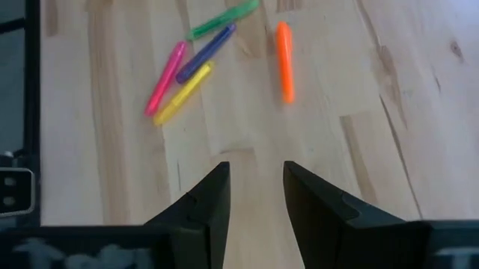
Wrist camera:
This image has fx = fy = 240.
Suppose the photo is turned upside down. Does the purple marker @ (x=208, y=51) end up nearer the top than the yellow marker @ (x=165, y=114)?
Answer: no
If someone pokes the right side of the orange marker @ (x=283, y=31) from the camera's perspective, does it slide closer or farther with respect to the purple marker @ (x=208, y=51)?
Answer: closer
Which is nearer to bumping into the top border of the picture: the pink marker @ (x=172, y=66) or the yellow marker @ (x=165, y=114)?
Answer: the pink marker
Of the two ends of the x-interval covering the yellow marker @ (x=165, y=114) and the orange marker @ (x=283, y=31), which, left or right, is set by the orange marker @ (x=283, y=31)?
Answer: right
